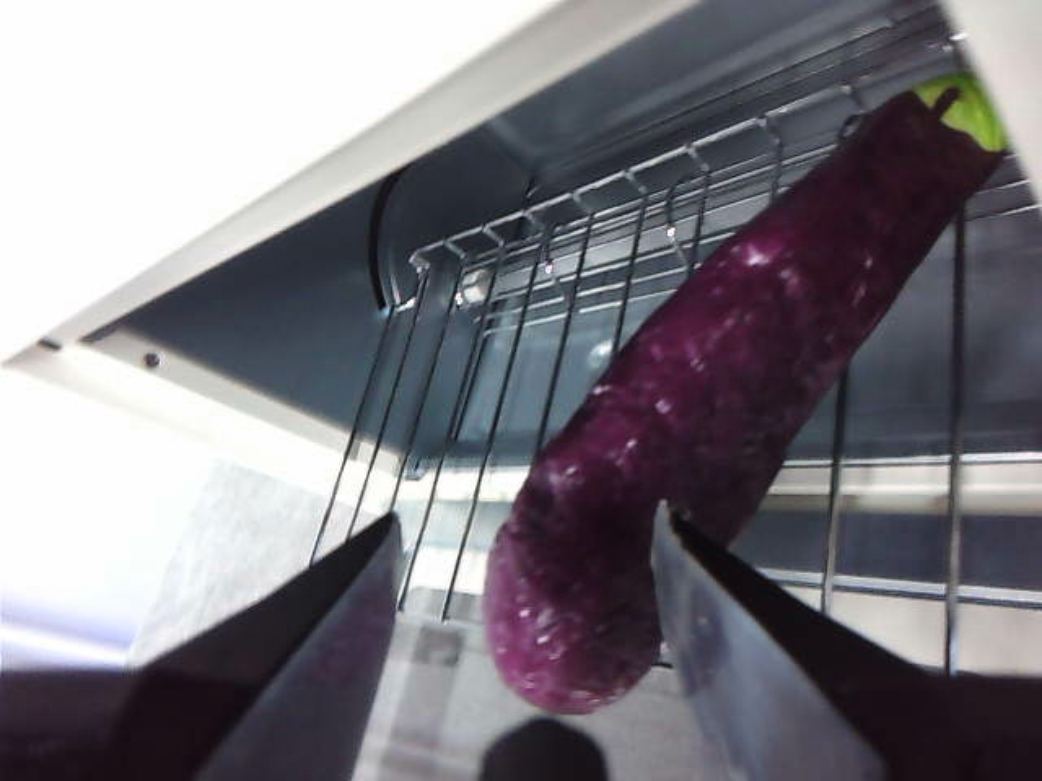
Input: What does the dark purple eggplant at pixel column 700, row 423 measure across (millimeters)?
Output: 37
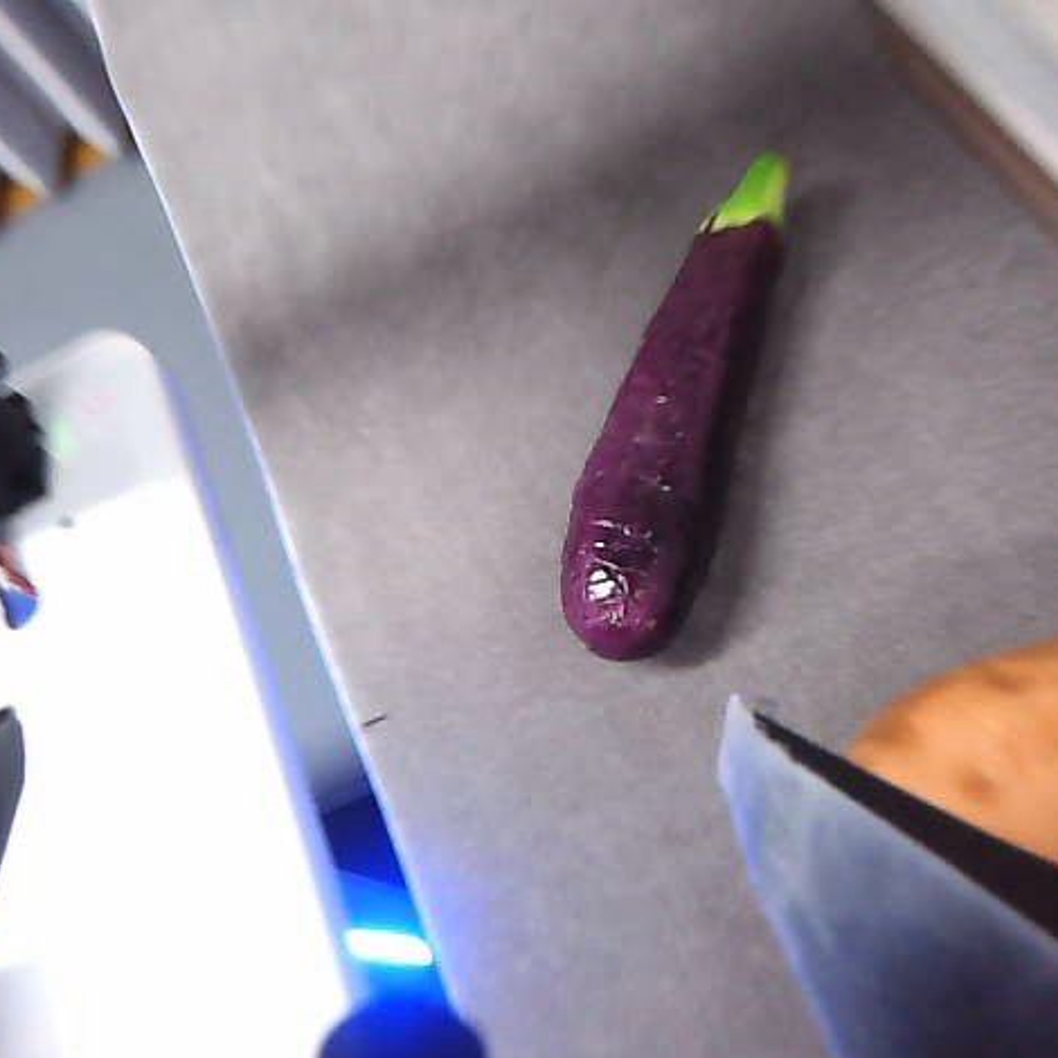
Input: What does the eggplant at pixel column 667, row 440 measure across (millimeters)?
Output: 38
